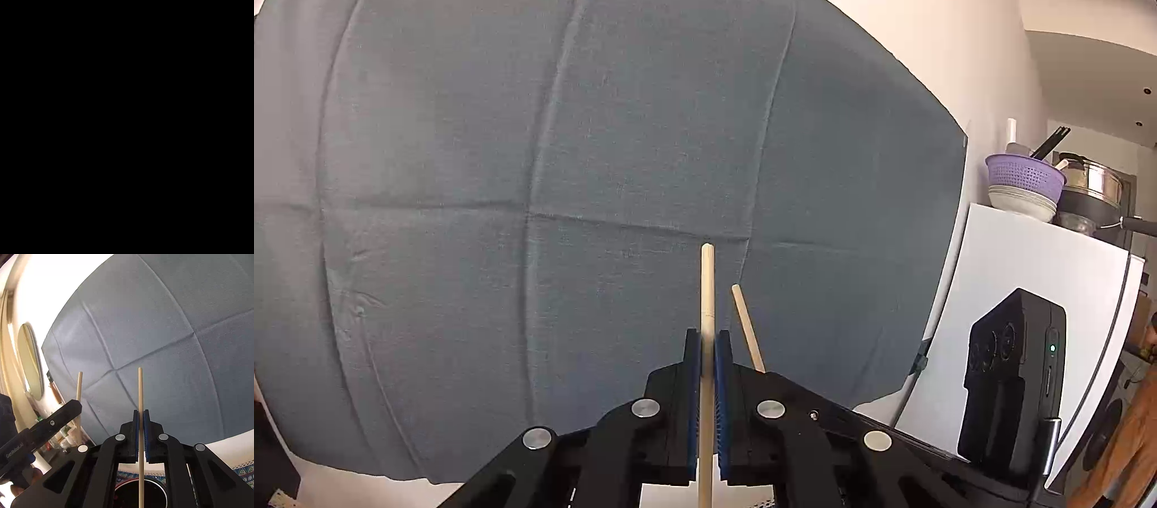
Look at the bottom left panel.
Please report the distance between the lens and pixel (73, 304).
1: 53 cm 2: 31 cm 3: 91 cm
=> 2: 31 cm
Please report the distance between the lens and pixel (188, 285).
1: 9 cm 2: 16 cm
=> 2: 16 cm
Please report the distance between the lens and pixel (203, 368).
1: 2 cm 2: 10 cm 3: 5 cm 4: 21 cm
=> 4: 21 cm
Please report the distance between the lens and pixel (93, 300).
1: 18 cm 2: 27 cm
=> 2: 27 cm
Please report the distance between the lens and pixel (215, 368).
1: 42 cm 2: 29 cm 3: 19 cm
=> 3: 19 cm
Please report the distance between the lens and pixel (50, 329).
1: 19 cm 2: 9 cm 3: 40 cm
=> 3: 40 cm
